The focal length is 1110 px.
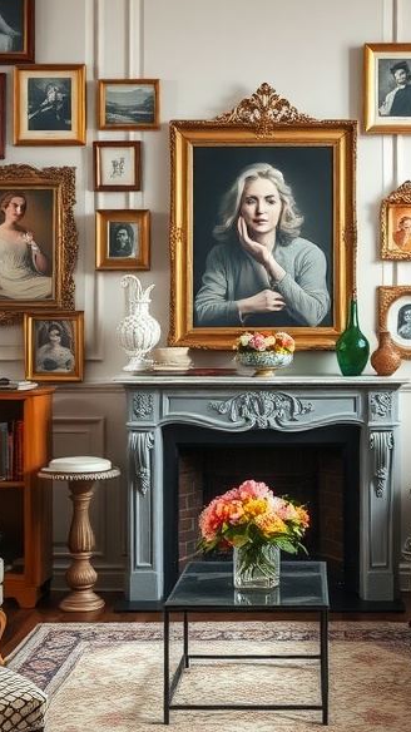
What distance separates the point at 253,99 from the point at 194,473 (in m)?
2.02

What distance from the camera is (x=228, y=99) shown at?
590 centimetres

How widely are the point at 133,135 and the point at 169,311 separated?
3.20 feet

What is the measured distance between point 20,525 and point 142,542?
2.59ft

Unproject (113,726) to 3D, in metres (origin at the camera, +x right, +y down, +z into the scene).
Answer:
(-0.32, 1.26, 4.00)

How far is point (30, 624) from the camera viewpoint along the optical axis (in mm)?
5385

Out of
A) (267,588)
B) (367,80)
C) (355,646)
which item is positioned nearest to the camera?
(267,588)

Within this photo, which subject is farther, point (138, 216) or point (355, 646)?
point (138, 216)

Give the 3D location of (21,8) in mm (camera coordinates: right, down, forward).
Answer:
(-993, -1931, 5906)

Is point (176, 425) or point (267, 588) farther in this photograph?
point (176, 425)

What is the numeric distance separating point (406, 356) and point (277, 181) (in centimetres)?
117

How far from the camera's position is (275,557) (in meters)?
4.14

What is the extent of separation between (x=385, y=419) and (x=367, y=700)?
1.66 metres

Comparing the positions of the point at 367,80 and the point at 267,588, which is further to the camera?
the point at 367,80

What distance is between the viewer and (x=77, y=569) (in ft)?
18.7

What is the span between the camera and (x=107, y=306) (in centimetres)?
601

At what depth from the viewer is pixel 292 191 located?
589 cm

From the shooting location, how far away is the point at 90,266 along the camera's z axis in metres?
6.01

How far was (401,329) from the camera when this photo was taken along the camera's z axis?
232 inches

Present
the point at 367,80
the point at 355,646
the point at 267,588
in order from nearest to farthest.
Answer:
the point at 267,588 < the point at 355,646 < the point at 367,80

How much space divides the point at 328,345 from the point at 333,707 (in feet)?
7.22

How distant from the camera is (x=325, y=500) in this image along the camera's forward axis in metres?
5.94

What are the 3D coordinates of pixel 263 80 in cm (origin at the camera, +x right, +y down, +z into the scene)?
(31, -154, 588)
